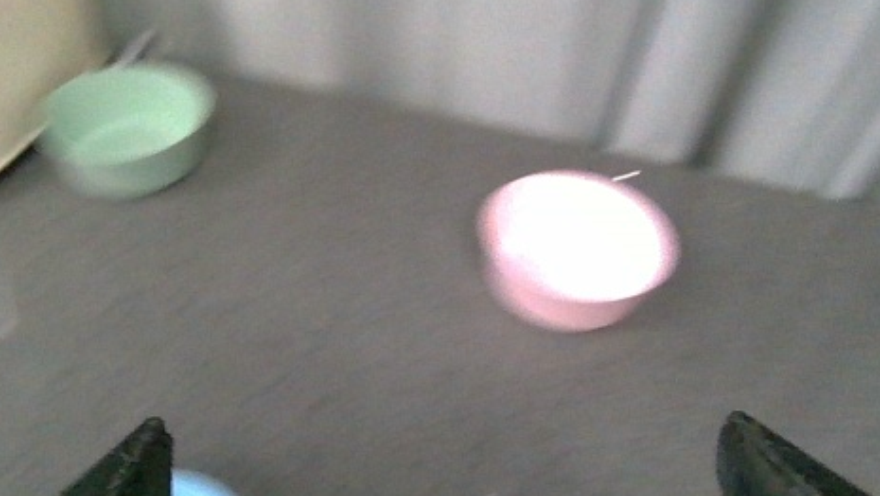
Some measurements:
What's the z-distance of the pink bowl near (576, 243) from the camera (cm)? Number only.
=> 53.3
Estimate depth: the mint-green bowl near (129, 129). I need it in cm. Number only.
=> 59.3
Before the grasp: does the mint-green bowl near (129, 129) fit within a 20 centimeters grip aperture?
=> Yes
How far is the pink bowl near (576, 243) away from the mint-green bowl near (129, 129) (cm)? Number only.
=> 35.4
